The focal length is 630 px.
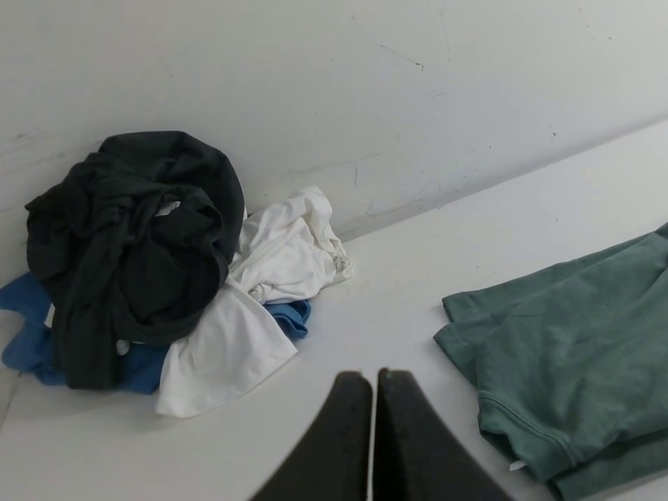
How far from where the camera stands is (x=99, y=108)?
66.5 cm

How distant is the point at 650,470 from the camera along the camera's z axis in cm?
40.4

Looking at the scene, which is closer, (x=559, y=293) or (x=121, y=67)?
(x=559, y=293)

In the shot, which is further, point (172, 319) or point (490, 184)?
point (490, 184)

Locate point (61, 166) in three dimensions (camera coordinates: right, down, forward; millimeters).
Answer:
(-291, -90, 691)

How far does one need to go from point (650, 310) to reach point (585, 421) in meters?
0.133

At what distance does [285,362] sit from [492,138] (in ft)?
1.308

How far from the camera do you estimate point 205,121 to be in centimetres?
69.8

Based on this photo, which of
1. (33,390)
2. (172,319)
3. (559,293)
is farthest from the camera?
(33,390)

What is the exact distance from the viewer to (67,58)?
62.9 cm

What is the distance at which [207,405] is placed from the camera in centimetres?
61.2

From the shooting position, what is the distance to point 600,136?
0.841 m

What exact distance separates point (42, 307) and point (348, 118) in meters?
0.397

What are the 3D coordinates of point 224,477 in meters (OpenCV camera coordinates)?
(-0.091, 0.189, 0.525)

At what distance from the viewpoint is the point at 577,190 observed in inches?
29.51

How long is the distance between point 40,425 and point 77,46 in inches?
15.21

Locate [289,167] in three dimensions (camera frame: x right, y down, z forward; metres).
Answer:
(-0.053, -0.099, 0.754)

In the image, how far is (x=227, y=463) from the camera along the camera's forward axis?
0.539 m

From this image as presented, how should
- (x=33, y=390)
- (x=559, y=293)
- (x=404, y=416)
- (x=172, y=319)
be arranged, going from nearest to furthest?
(x=404, y=416) → (x=559, y=293) → (x=172, y=319) → (x=33, y=390)

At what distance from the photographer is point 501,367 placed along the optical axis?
490 mm

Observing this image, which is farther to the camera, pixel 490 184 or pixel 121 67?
pixel 490 184

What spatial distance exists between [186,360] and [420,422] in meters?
0.571

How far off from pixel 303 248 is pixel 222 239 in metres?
0.109
